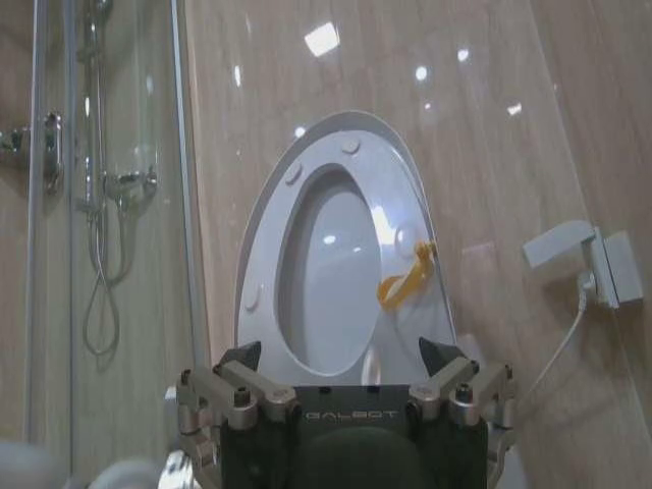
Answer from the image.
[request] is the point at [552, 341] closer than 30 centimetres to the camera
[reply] No
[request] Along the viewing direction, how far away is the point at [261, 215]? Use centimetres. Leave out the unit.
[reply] 68.8
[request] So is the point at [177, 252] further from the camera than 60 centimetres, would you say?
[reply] Yes
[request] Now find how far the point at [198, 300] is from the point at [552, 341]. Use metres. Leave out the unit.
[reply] 0.969
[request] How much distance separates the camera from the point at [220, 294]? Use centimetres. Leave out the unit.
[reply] 105.3
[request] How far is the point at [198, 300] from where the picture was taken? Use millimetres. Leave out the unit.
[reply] 1061
